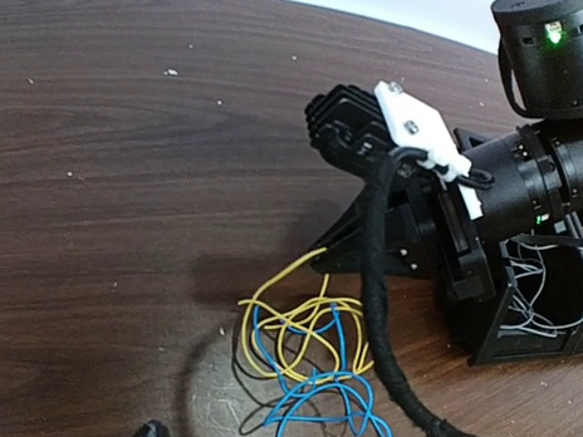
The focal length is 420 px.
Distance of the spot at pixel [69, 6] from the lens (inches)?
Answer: 14.4 inches
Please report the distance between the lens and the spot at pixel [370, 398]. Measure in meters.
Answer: 0.256 meters
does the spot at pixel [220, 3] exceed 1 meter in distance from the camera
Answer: no
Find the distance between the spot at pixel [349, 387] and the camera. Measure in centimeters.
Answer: 25.4 centimeters
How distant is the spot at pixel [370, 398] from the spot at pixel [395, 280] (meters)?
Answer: 0.096 meters
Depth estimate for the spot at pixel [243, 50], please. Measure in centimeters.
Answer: 40.8 centimeters
